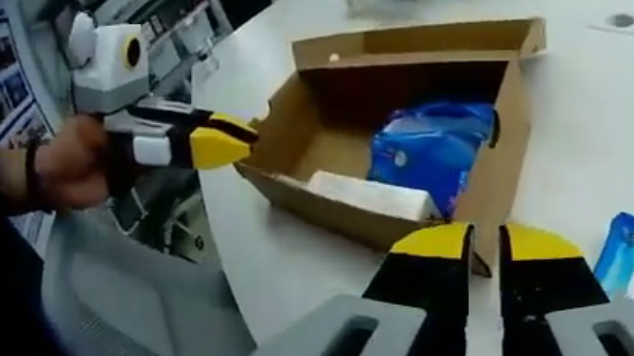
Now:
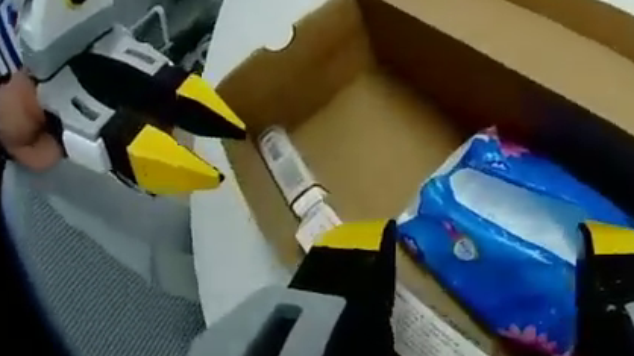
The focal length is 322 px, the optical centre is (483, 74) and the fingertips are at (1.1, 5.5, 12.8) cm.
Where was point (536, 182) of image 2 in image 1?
[428, 111]
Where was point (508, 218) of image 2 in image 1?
[417, 129]
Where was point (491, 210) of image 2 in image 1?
[408, 130]
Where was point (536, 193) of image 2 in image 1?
[430, 115]
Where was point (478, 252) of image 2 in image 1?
[407, 155]
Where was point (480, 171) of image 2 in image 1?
[399, 119]
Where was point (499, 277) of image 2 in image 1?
[424, 162]
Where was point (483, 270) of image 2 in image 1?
[414, 163]
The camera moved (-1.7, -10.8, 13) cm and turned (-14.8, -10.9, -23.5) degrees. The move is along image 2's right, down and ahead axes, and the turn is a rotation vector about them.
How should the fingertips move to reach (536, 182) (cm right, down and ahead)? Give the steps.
In image 1: (428, 111)
Lens distortion: small
Corrected for the turn = (428, 111) rotated by (14.8, 10.9, 23.5) degrees = (495, 17)
Disparity in y = 17 - 182 = -165 px
Pixels from centre = 17 - 74 = -57 px
Depth = (focal length · move down - pixels from centre · move ahead) / disparity = (322 · (-10.8) - (-57) · 13) / (-165) = (-3477.6 - (-741)) / (-165) = -2736.6 / (-165) = 16.6 cm
Right of the camera ≈ 2.8 cm
Down from the camera ≈ 5.9 cm
Offset = (right, down, depth) - fingertips = (2.8, 5.9, 16.6) - (1.1, 5.5, 12.8) = (1.7, 0.4, 3.8) cm
Between the fingers? no
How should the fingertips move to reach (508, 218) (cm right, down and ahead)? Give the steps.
In image 1: (417, 129)
Lens distortion: small
Corrected for the turn = (417, 129) rotated by (14.8, 10.9, 23.5) degrees = (479, 29)
Disparity in y = 29 - 218 = -189 px
Pixels from centre = 29 - 74 = -45 px
Depth = (focal length · move down - pixels from centre · move ahead) / disparity = (322 · (-10.8) - (-45) · 13) / (-189) = (-3477.6 - (-585)) / (-189) = -2892.6 / (-189) = 15.3 cm
Right of the camera ≈ 1.3 cm
Down from the camera ≈ 7.4 cm
Offset = (right, down, depth) - fingertips = (1.3, 7.4, 15.3) - (1.1, 5.5, 12.8) = (0.2, 1.9, 2.5) cm
Between the fingers? no
